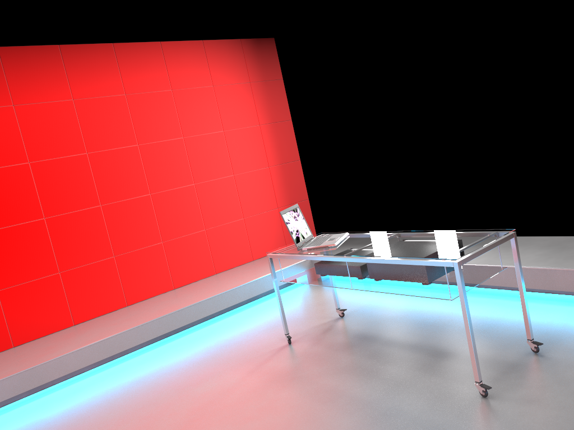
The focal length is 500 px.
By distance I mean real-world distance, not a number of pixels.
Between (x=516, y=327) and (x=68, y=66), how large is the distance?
13.9 feet

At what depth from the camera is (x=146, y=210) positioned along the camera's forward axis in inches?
194

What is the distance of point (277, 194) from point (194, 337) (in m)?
2.25

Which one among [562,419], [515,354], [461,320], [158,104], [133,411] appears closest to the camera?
[562,419]

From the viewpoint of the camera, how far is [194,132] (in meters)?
5.29

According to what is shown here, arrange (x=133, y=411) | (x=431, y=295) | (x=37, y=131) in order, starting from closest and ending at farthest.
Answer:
(x=431, y=295) → (x=133, y=411) → (x=37, y=131)

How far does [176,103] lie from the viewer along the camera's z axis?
5177mm

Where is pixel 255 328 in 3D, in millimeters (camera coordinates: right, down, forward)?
(-257, 937, 4105)

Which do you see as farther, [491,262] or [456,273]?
[491,262]

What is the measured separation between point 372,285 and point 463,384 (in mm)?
707

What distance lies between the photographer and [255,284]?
4.73m

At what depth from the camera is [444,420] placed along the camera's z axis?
2262 mm

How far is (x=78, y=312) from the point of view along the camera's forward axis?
451cm

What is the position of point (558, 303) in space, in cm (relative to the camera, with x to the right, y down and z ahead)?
(179, 58, 328)

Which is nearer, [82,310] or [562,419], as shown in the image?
[562,419]

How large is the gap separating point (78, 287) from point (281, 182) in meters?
2.56

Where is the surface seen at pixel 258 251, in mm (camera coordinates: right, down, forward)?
(-326, 423, 5725)

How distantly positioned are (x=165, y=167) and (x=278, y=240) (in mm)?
1616

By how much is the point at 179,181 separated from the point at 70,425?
8.80 ft

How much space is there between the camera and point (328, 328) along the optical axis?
3731mm

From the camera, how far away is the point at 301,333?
12.3ft

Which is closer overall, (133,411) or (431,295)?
(431,295)

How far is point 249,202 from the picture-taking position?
18.6ft
